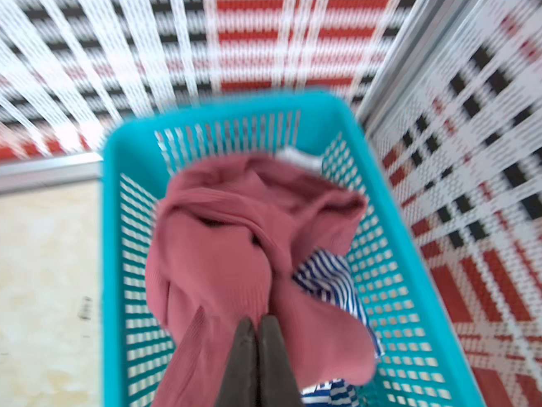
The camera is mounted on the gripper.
Taking depth into account, what's the distance between the spot at pixel (x=376, y=206) and the spot at pixel (x=424, y=382) (m)? Round it. Return JSON. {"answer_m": 0.14}
is the spot at pixel (x=22, y=359) more distant from the lens than the spot at pixel (x=443, y=214)
Return JSON. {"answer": false}
Out of the spot at pixel (x=414, y=253) and the spot at pixel (x=451, y=54), which is closer in? Return JSON. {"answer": "spot at pixel (x=414, y=253)"}
Checking: how far is the spot at pixel (x=474, y=266) from my camera right now (m)? Round it. Return JSON. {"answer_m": 0.34}
How far back from the lens is the spot at pixel (x=376, y=206) (m)? Round it. Return JSON. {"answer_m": 0.28}
